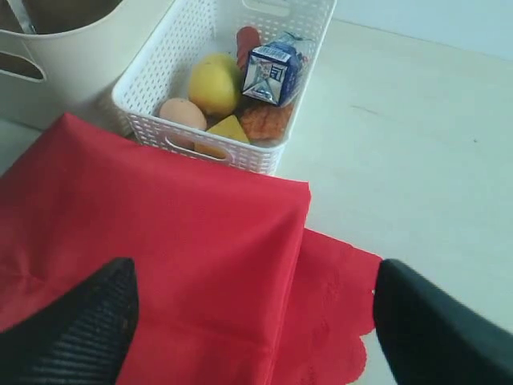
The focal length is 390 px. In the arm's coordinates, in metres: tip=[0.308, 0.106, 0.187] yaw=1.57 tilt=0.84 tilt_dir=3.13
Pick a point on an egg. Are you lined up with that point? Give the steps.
Egg: pixel (181, 113)
Spot straight below the gripper: (246, 344)
Offset right in the image ≈ -0.064 m
Offset up in the image ≈ 0.197 m
Image right, in the arm's axes = (cos(yaw), sin(yaw)) = (cos(1.57), sin(1.57)) = (0.001, 1.000)
Image up, in the arm's axes = (-sin(yaw), cos(yaw)) = (-1.000, 0.001)
Move = offset right · image right + offset up · image up = -0.064 · (0.001, 1.000) + 0.197 · (-1.000, 0.001) = (-0.197, -0.064) m
Goal = tip + move = (0.308, 0.106) + (-0.197, -0.064) = (0.111, 0.042) m
Length of the move = √((-0.197)² + (-0.064)²) = 0.207 m
Lined up (within 0.02 m)? 0.207 ≥ 0.02, so no
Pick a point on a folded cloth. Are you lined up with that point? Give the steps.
Folded cloth: pixel (161, 217)
Spot straight below the gripper: (246, 344)
Offset right in the image ≈ -0.070 m
Offset up in the image ≈ 0.092 m
Image right, in the arm's axes = (cos(yaw), sin(yaw)) = (cos(1.57), sin(1.57)) = (0.001, 1.000)
Image up, in the arm's axes = (-sin(yaw), cos(yaw)) = (-1.000, 0.001)
Move = offset right · image right + offset up · image up = -0.070 · (0.001, 1.000) + 0.092 · (-1.000, 0.001) = (-0.092, -0.070) m
Goal = tip + move = (0.308, 0.106) + (-0.092, -0.070) = (0.216, 0.036) m
Length of the move = √((-0.092)² + (-0.070)²) = 0.116 m
Lined up (within 0.02 m)? 0.116 ≥ 0.02, so no
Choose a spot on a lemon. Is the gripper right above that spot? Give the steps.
Lemon: pixel (213, 79)
Spot straight below the gripper: (246, 344)
Offset right in the image ≈ -0.036 m
Offset up in the image ≈ 0.230 m
Image right, in the arm's axes = (cos(yaw), sin(yaw)) = (cos(1.57), sin(1.57)) = (0.001, 1.000)
Image up, in the arm's axes = (-sin(yaw), cos(yaw)) = (-1.000, 0.001)
Move = offset right · image right + offset up · image up = -0.036 · (0.001, 1.000) + 0.230 · (-1.000, 0.001) = (-0.230, -0.036) m
Goal = tip + move = (0.308, 0.106) + (-0.230, -0.036) = (0.078, 0.070) m
Length of the move = √((-0.230)² + (-0.036)²) = 0.233 m
Lined up (within 0.02 m)? 0.233 ≥ 0.02, so no
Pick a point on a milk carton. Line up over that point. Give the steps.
Milk carton: pixel (270, 73)
Spot straight below the gripper: (246, 344)
Offset right in the image ≈ 0.017 m
Offset up in the image ≈ 0.226 m
Image right, in the arm's axes = (cos(yaw), sin(yaw)) = (cos(1.57), sin(1.57)) = (0.001, 1.000)
Image up, in the arm's axes = (-sin(yaw), cos(yaw)) = (-1.000, 0.001)
Move = offset right · image right + offset up · image up = 0.017 · (0.001, 1.000) + 0.226 · (-1.000, 0.001) = (-0.226, 0.017) m
Goal = tip + move = (0.308, 0.106) + (-0.226, 0.017) = (0.082, 0.123) m
Length of the move = √((-0.226)² + 0.017²) = 0.227 m
Already lined up (within 0.02 m)? 0.227 ≥ 0.02, so no
